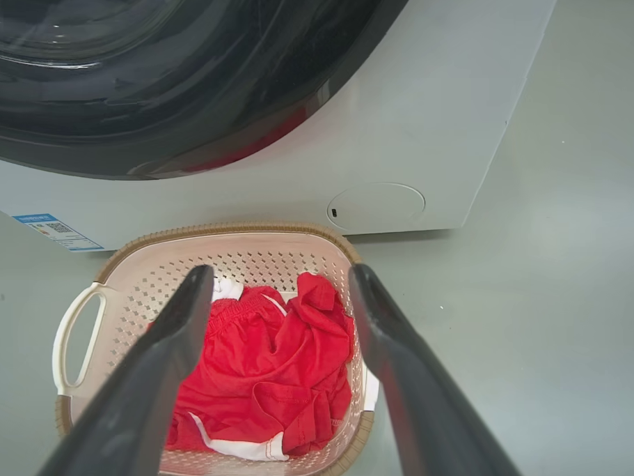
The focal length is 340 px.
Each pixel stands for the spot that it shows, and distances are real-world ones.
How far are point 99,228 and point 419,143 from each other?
43.7 cm

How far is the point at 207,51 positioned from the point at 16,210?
407 mm

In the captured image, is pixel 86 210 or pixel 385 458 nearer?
pixel 385 458

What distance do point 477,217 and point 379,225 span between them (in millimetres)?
142

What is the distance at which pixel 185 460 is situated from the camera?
0.984 ft

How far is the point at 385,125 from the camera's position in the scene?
12.22 inches

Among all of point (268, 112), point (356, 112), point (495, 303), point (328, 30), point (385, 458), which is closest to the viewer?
point (328, 30)

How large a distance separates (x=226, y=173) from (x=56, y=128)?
15.3 cm

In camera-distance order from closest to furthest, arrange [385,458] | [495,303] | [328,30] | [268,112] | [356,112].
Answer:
[328,30] < [268,112] < [356,112] < [385,458] < [495,303]

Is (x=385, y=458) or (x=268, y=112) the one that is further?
(x=385, y=458)

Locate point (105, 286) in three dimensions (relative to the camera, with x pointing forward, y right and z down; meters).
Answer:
(0.365, -0.237, 0.054)

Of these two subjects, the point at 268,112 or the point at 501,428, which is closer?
the point at 268,112

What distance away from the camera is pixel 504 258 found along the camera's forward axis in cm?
44.4

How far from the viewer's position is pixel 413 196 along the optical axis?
1.296 ft

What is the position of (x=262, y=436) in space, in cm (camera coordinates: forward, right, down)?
(32.9, -5.5, 20.4)

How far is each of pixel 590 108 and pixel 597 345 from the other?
1.186 feet

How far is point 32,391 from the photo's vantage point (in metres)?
0.478

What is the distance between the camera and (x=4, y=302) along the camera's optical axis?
57.4 centimetres

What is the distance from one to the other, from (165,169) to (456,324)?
364 millimetres

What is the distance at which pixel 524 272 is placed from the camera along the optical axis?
0.430 m

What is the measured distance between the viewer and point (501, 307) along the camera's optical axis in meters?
0.414

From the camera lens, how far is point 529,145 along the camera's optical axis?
52.2 cm

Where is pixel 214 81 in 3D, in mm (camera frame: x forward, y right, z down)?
(242, -71, -109)
